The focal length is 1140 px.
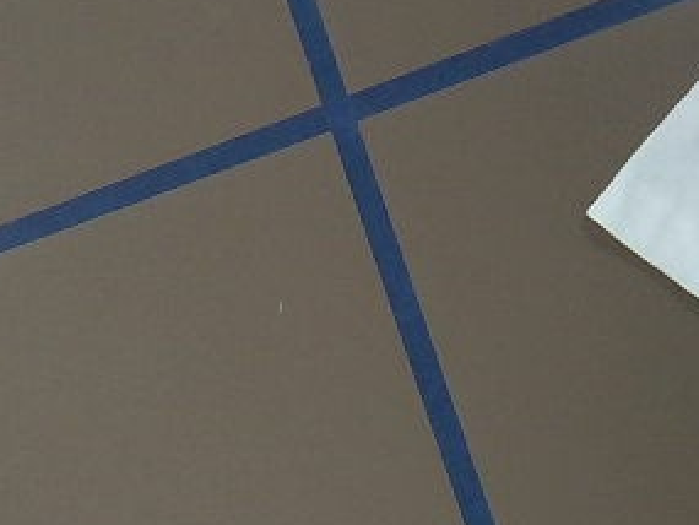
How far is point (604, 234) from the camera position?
1.322 feet

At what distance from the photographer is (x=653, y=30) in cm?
40.8

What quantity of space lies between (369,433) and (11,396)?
0.445ft

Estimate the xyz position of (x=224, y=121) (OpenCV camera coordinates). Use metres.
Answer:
(-0.046, -0.052, 0.423)

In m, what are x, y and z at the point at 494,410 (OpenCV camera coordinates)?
(0.051, 0.052, 0.401)

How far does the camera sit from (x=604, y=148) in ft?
1.33

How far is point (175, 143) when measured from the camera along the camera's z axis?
42.4 cm

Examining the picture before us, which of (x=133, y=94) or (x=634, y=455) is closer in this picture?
(x=634, y=455)

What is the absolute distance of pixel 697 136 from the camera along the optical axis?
40.2 centimetres

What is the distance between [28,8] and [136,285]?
4.48 inches

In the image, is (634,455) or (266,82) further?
(266,82)

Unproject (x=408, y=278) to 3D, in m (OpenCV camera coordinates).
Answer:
(0.021, 0.006, 0.410)

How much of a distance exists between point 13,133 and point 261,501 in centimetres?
16.7

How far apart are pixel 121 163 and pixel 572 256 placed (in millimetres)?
168

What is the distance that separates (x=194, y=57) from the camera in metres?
0.43

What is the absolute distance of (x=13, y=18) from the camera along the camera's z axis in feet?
1.43

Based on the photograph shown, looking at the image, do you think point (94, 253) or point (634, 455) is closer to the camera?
point (634, 455)

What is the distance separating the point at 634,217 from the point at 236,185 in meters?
0.14

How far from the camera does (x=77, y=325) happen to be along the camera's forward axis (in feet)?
1.38

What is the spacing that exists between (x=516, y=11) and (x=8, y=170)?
196 mm

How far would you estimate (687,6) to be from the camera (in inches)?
16.04
